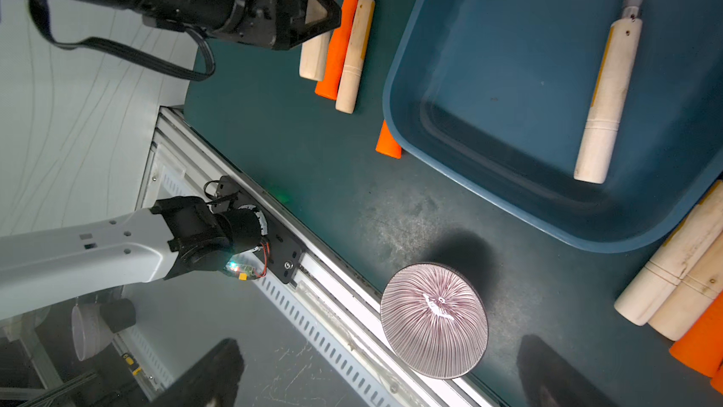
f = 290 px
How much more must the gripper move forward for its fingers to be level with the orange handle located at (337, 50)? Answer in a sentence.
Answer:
The gripper's remaining advance to be level with the orange handle located at (337, 50) is 328 millimetres.
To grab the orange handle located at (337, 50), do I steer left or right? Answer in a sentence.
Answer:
To grasp the orange handle located at (337, 50), the jaws have to slide left.
